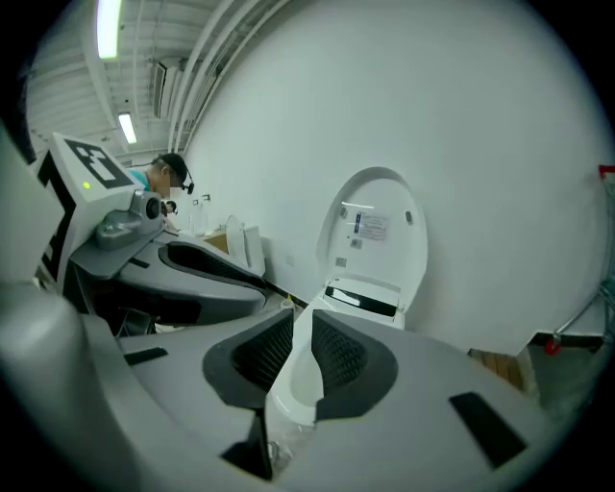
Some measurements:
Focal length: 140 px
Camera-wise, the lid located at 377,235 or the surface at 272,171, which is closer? the lid located at 377,235
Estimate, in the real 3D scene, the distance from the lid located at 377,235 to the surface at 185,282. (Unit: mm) 602 mm
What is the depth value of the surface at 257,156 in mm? 1055 mm
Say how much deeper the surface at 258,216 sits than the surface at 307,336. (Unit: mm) 690 mm
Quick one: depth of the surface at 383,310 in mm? 490 mm
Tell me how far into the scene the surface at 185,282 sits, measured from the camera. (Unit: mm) 65 mm
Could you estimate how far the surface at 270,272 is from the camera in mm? 1352 mm
